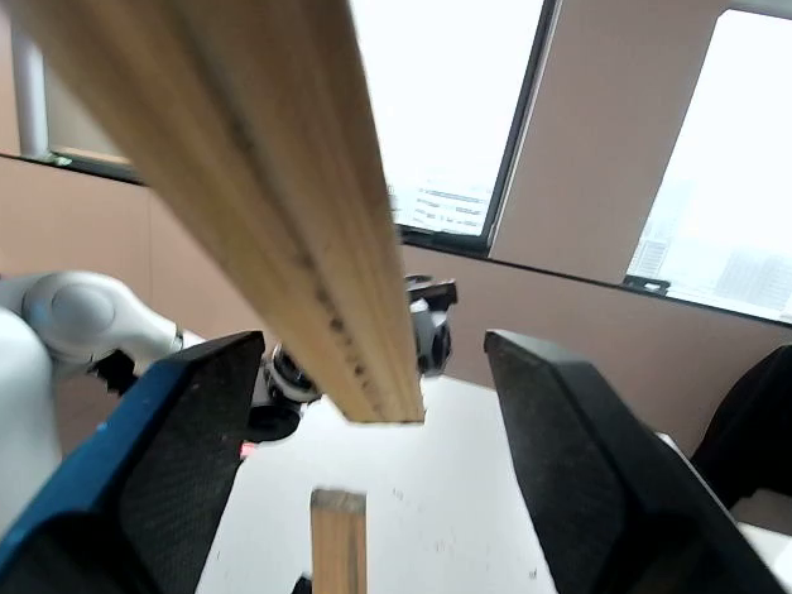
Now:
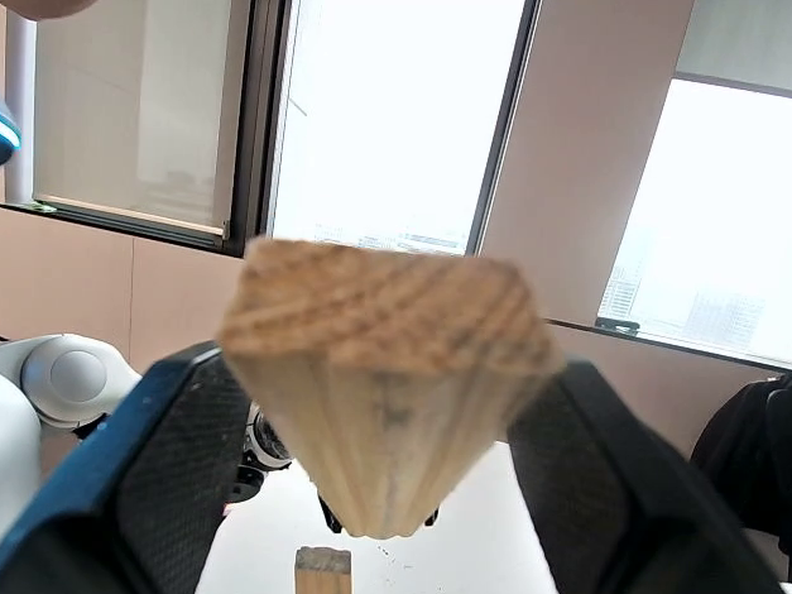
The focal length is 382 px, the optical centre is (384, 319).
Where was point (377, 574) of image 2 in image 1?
[392, 516]
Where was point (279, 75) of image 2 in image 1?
hidden
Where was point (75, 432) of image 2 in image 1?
[92, 371]
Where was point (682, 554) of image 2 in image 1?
on the gripper
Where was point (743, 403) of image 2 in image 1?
[773, 365]
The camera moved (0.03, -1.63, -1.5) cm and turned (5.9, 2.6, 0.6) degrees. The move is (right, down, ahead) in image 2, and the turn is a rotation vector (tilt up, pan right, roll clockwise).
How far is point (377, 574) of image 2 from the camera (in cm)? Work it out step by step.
Match in image 1: (392, 516)
Lens distortion: small
Corrected for the turn = (392, 516) rotated by (-5.9, -2.6, -0.6) degrees = (377, 569)
Parallax in y = 569 − 574 = -5 px, too small to triangulate
Depth by eye ≈ 50.8 cm
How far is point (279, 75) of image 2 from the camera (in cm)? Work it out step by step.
Match in image 1: hidden, so can't triangulate
Depth by eye ≈ 150.3 cm
